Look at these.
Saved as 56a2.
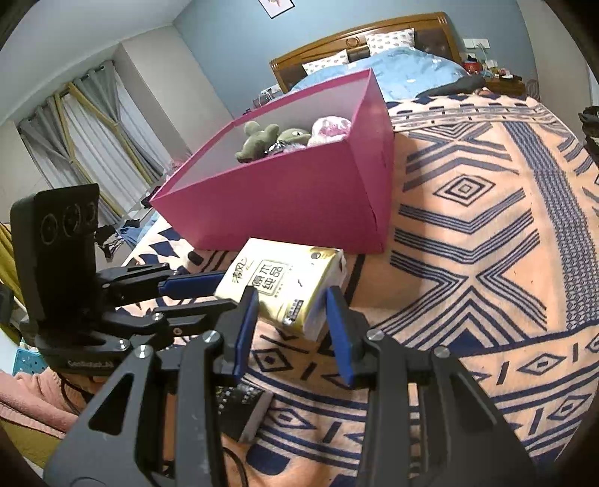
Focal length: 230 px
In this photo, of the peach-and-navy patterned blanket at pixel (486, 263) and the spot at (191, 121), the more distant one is the spot at (191, 121).
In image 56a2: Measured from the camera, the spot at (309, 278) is 4.8 inches away.
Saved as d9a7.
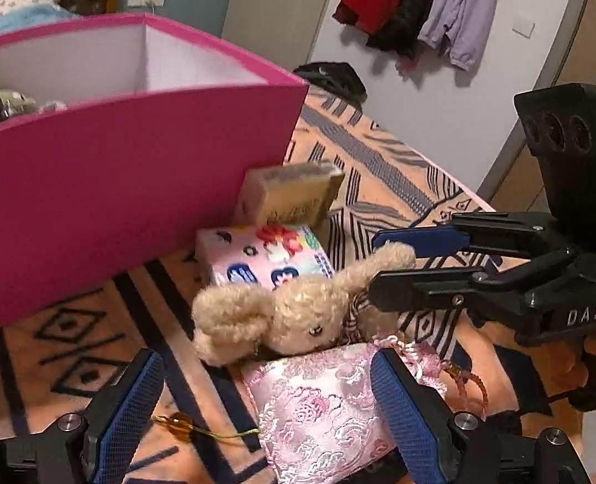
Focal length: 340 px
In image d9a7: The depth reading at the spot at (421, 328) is 8.8 inches.
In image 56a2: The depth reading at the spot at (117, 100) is 68.6 inches.
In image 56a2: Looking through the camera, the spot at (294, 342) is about 6.5 inches away.
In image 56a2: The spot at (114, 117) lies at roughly 68.8 inches from the camera.
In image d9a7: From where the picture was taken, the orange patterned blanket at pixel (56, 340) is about 5.3 inches away.
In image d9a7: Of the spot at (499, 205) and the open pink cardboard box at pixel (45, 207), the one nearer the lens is the open pink cardboard box at pixel (45, 207).
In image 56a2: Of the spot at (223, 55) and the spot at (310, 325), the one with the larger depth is the spot at (223, 55).
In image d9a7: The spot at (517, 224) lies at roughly 7.1 inches from the camera.
